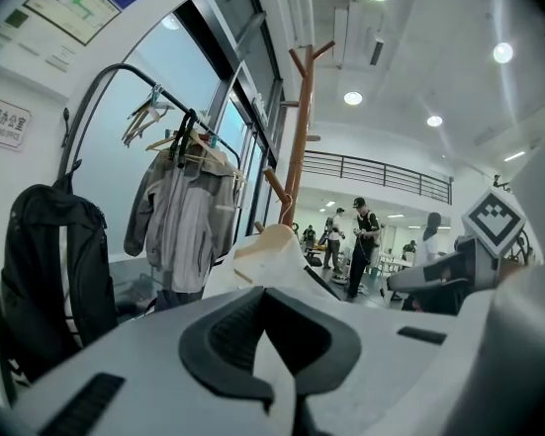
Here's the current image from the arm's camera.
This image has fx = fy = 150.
What's the z-distance of pixel <309, 173> from the camera? I need it in centimetres. Answer in JSON.
=> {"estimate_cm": 458.2}
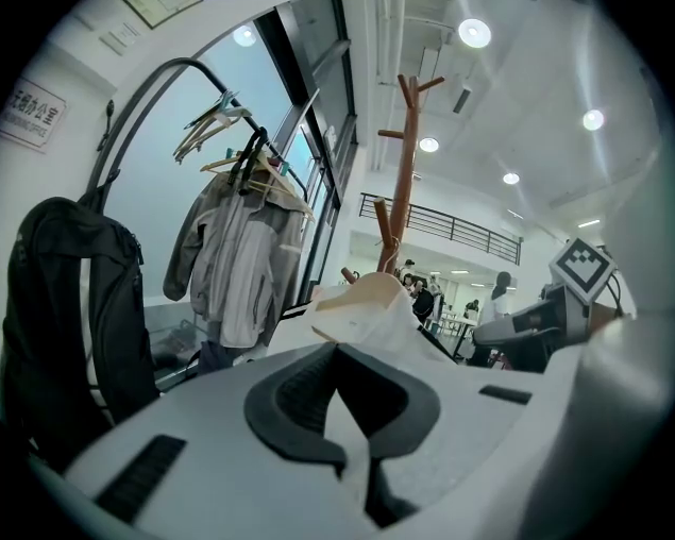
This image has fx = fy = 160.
What's the z-distance of pixel <304, 189> from the camera? I need it in centimetres. Answer in JSON.
=> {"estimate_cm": 100.8}
